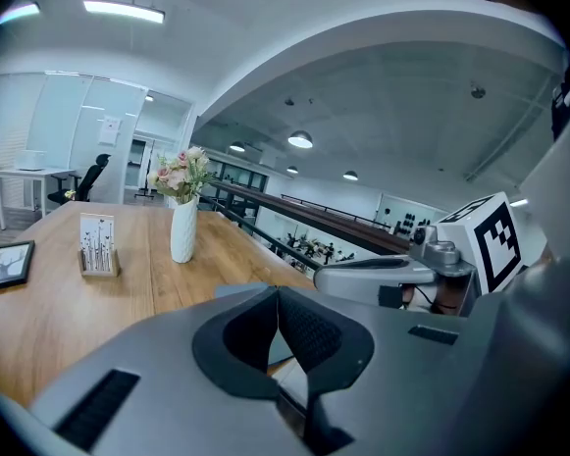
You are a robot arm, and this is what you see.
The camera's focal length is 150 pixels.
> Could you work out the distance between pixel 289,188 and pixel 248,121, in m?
3.258 m
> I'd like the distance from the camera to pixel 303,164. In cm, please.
595.3 cm
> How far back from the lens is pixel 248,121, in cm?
408.0 cm
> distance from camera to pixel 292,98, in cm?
276.3 cm
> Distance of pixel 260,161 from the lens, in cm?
557.4 cm
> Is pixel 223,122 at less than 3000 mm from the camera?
no
